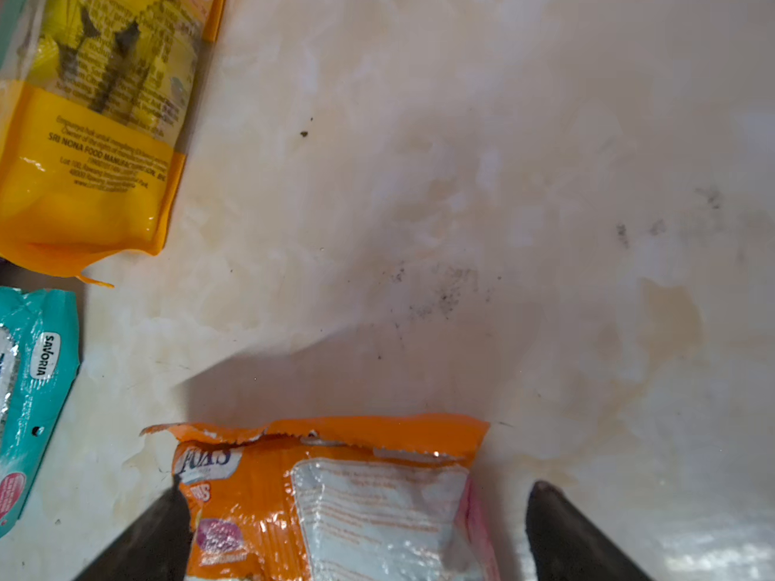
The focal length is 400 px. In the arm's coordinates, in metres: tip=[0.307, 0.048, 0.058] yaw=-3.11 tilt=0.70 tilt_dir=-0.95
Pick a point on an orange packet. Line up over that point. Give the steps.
Orange packet: at (345, 544)
Where the gripper would land: (387, 470)
Error right in the image ≈ -0.015 m
Error up in the image ≈ -0.024 m
Image right, in the arm's axes = (cos(yaw), sin(yaw)) = (cos(-3.11), sin(-3.11)) = (-1.000, -0.032)
Image up, in the arm's axes = (-sin(yaw), cos(yaw)) = (0.032, -1.000)
Move = error right * image right + error up * image up = -0.015 * (-1.000, -0.032) + (-0.024) * (0.032, -1.000) = (0.014, 0.024) m
New position = tip + move = (0.307, 0.048) + (0.014, 0.024) = (0.321, 0.072) m
Distance to move = sqrt(0.014^2 + 0.024^2) = 0.028 m
Lined up to begin with (within 0.02 m)? 0.028 >= 0.02, so no
